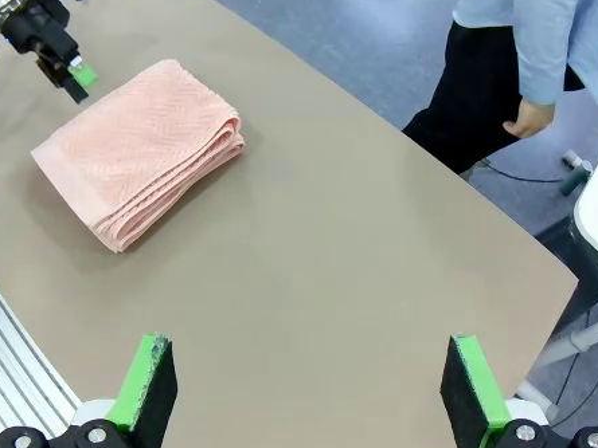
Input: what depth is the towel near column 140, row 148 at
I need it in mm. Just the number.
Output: 624
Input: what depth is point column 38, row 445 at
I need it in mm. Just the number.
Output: 86
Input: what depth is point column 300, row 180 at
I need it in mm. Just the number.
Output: 680
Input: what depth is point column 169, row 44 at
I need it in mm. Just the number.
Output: 779
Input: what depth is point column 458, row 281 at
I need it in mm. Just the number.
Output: 633
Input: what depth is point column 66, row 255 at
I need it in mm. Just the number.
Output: 605
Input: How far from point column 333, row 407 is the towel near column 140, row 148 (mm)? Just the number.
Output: 415
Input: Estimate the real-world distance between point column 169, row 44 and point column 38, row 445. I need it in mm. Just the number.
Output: 797
